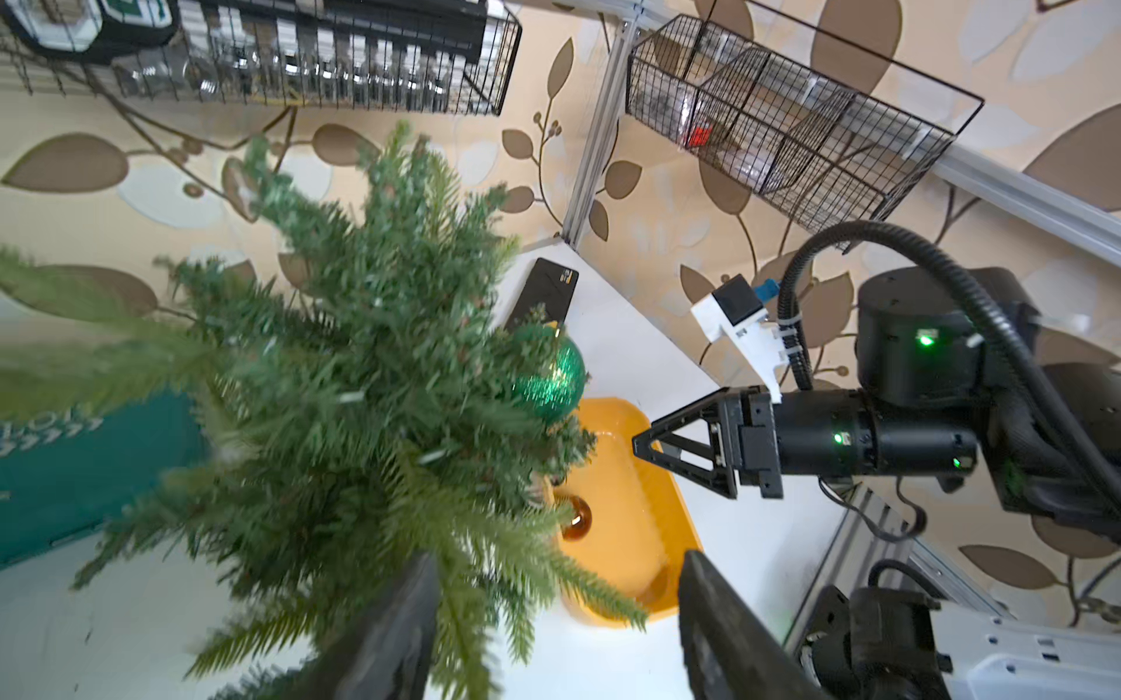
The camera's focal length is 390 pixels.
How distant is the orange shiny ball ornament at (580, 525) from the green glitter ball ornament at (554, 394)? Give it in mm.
300mm
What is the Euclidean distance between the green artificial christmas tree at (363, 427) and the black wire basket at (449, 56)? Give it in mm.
340mm
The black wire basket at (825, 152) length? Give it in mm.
373mm
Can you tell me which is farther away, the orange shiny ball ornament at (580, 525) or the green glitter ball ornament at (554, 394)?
The orange shiny ball ornament
